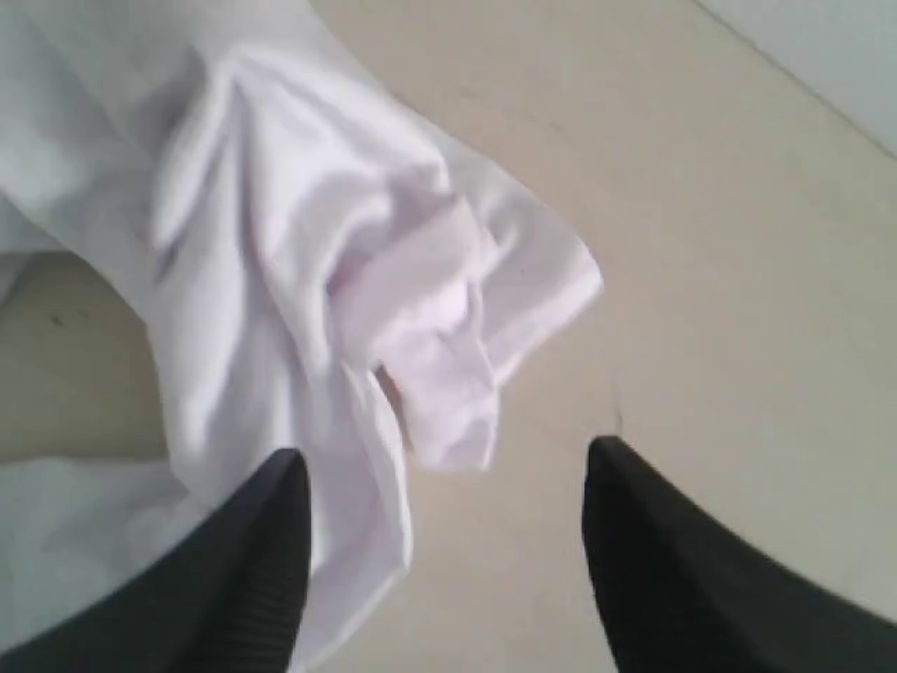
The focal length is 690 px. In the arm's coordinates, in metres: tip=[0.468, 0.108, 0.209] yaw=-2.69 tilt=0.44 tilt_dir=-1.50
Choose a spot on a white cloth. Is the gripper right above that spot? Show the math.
White cloth: at (300, 237)
Where the gripper would land: (360, 398)
Gap right in the picture ≈ -0.030 m
Gap up in the picture ≈ 0.074 m
Picture right, in the arm's axes = (cos(yaw), sin(yaw)) = (cos(-2.69), sin(-2.69)) = (-0.900, -0.436)
Picture up, in the arm's axes = (-sin(yaw), cos(yaw)) = (0.436, -0.900)
Move = gap right × picture right + gap up × picture up = -0.030 × (-0.900, -0.436) + 0.074 × (0.436, -0.900) = (0.059, -0.054) m
Goal = tip + move = (0.468, 0.108) + (0.059, -0.054) = (0.527, 0.054) m
Length of the move = √(0.059² + (-0.054)²) = 0.080 m
Lined up (within 0.02 m)? 0.080 ≥ 0.02, so no
